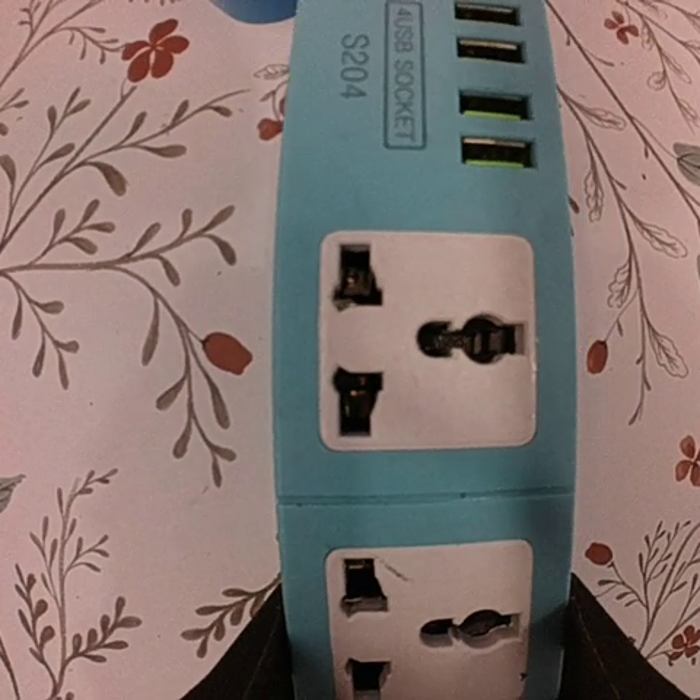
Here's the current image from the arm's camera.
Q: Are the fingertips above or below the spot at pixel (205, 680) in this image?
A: above
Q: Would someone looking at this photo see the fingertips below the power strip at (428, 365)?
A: yep
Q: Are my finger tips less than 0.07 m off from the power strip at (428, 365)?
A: yep
